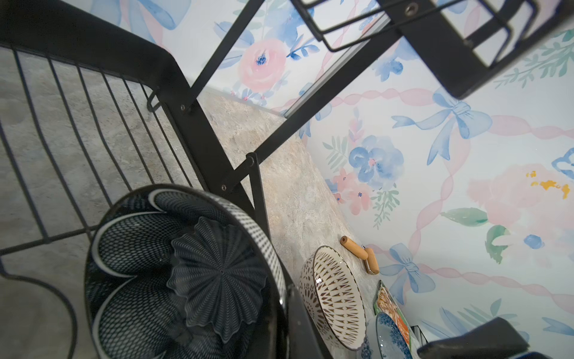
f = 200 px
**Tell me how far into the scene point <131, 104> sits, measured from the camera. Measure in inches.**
About 8.8 in.

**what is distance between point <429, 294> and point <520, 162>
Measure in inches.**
About 15.0 in.

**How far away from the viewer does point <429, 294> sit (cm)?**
About 56.7 cm.

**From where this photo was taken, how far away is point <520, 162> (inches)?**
About 18.0 in.

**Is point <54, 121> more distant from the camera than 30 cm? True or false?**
False.

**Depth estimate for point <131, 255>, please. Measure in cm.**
About 11.4 cm.

